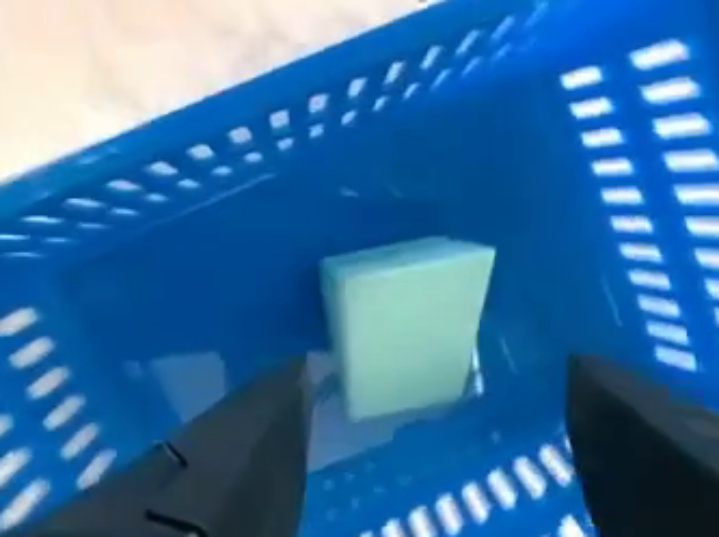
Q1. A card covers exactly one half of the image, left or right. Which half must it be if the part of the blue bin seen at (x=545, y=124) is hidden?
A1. Right.

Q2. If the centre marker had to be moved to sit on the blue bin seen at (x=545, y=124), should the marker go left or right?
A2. Right.

